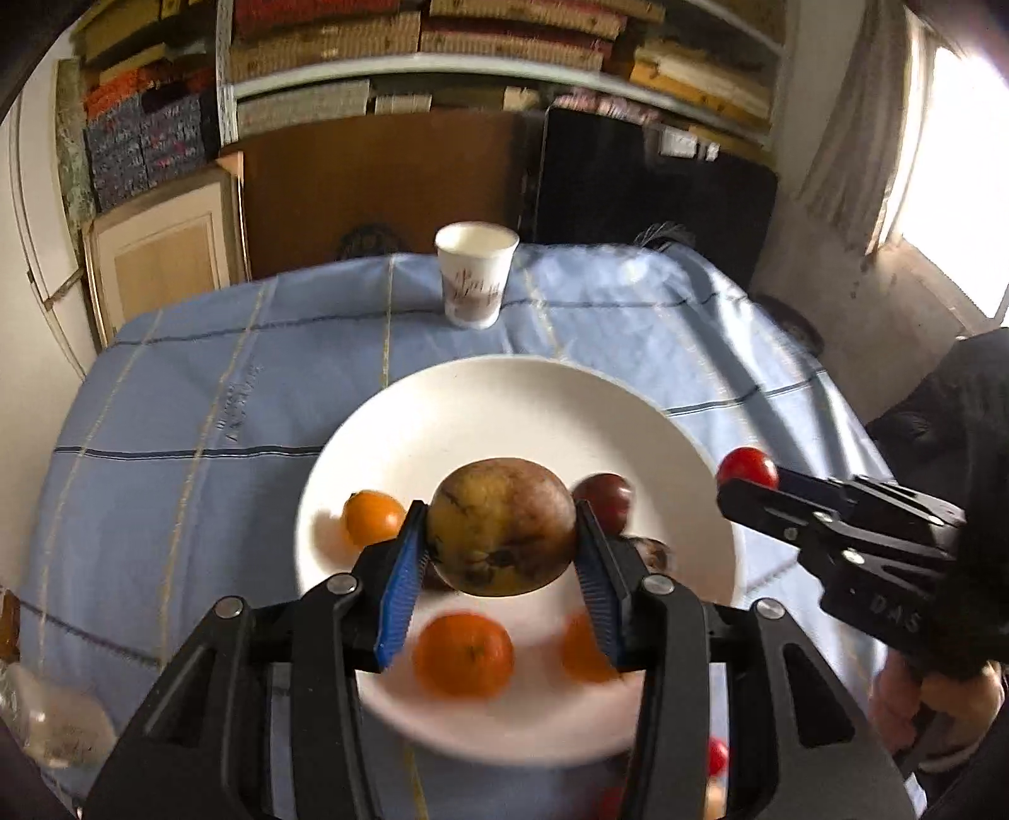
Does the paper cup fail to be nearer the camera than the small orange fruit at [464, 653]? yes
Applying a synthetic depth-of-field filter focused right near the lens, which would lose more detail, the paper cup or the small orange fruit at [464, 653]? the paper cup
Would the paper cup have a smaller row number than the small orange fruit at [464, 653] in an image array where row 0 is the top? yes
